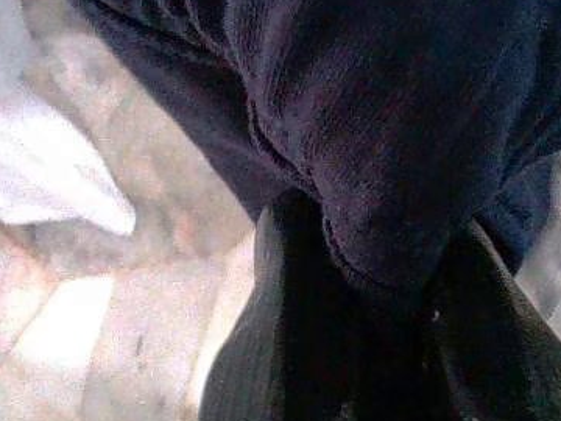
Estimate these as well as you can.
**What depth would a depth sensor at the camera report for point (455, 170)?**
60 mm.

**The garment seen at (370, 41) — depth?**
59 mm.

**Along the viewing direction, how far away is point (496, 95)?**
58 mm.

